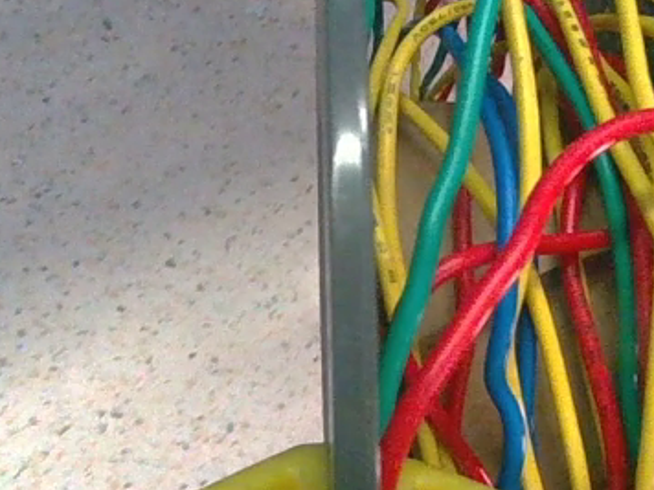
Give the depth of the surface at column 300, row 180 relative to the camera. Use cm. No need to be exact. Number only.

31

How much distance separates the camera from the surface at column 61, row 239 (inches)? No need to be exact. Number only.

12

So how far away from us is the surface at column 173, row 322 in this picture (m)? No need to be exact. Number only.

0.31

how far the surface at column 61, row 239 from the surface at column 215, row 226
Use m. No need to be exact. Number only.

0.06

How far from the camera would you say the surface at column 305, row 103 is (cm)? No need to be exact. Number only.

31

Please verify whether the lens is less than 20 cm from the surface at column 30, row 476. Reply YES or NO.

NO

